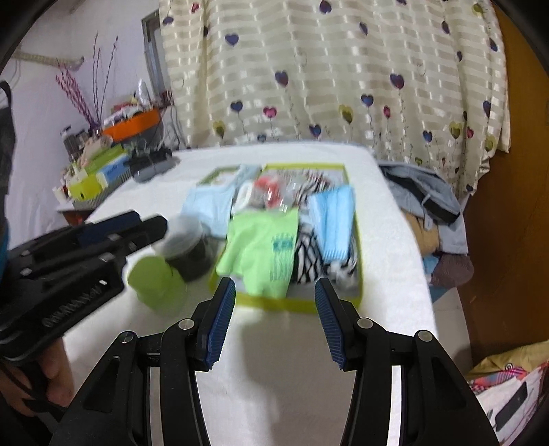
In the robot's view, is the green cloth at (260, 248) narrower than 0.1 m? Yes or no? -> yes
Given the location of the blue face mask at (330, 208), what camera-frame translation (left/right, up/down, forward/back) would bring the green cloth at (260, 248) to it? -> right: 0.072 m; up: 0.040 m; forward: 0.011 m
